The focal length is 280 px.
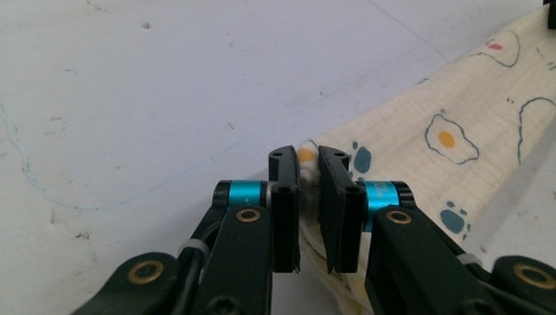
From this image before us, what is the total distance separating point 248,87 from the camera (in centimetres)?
17.9

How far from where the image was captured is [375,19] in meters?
0.26

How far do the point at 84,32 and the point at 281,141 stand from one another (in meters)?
0.15

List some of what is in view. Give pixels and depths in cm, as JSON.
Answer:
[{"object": "cloth", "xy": [459, 131], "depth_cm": 16.3}]

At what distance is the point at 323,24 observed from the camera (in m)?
0.24

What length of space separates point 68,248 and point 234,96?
110 mm

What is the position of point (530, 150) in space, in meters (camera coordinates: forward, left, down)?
(0.181, -0.164, -0.004)

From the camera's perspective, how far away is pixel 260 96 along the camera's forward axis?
0.18 meters

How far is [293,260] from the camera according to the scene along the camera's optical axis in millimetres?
78

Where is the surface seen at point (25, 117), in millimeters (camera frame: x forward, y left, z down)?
(139, 124, -19)

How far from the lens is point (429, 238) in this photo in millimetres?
63

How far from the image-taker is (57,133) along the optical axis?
137 mm

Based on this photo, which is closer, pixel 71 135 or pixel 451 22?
pixel 71 135

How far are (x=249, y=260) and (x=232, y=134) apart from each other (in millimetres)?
107

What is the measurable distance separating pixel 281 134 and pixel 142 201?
0.259 ft

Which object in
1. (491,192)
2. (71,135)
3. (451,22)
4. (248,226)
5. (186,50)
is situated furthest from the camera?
(451,22)

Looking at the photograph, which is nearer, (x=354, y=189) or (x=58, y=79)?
(x=354, y=189)

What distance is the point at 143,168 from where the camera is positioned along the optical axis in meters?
0.14
